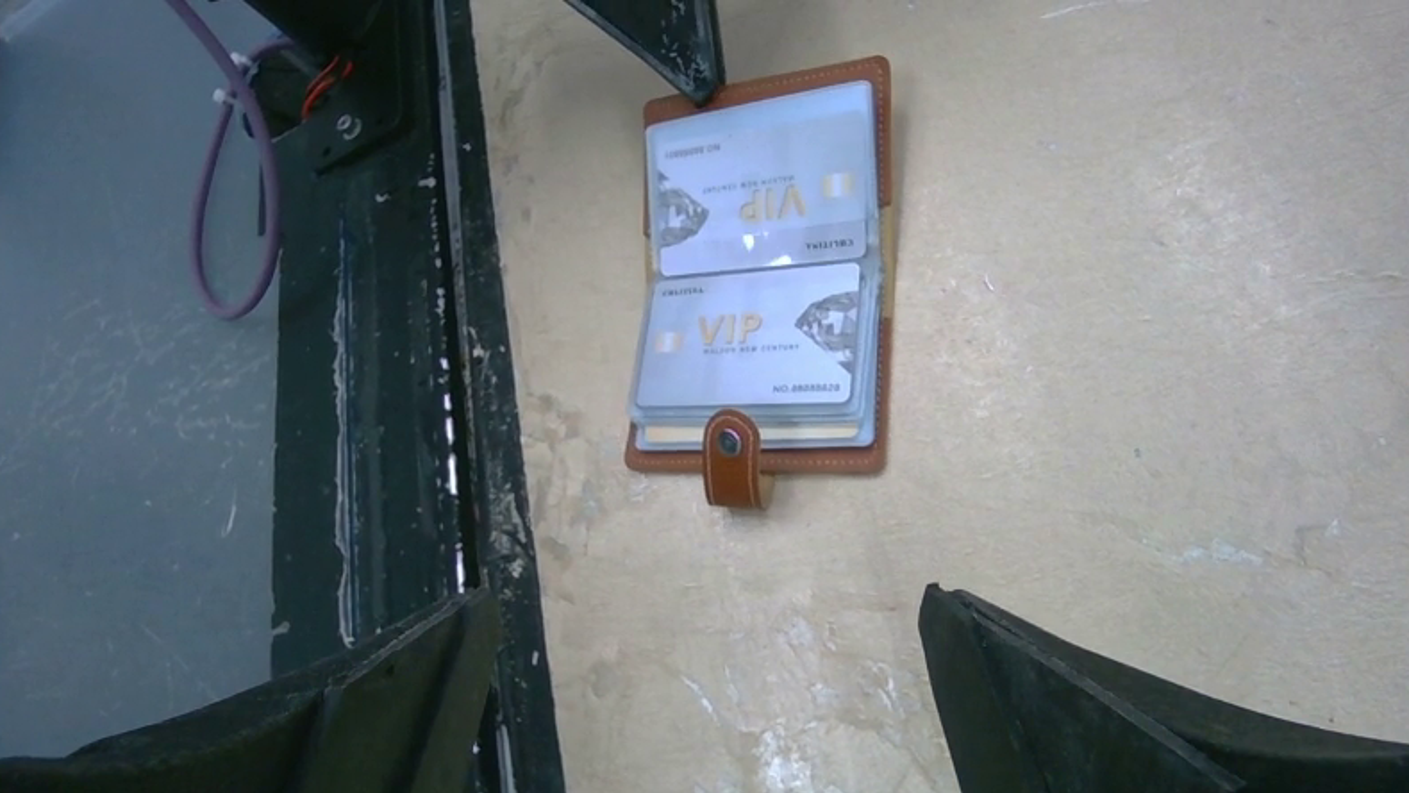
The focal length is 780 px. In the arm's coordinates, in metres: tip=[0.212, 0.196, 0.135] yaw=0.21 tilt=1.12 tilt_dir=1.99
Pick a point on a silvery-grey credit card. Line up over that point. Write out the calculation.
Silvery-grey credit card: pixel (750, 338)
Spot straight below the gripper: (865, 663)
Offset right in the image ≈ -0.030 m
Offset up in the image ≈ 0.118 m
Image right, in the arm's axes = (cos(yaw), sin(yaw)) = (cos(0.21), sin(0.21)) = (0.978, 0.208)
Image up, in the arm's axes = (-sin(yaw), cos(yaw)) = (-0.208, 0.978)
Move = offset right × image right + offset up × image up = -0.030 × (0.978, 0.208) + 0.118 × (-0.208, 0.978) = (-0.054, 0.109) m
New position = tip + move = (0.212, 0.196) + (-0.054, 0.109) = (0.158, 0.305) m
Distance to move = √((-0.054)² + 0.109²) = 0.122 m
Lined up already (within 0.02 m)? 0.122 ≥ 0.02, so no
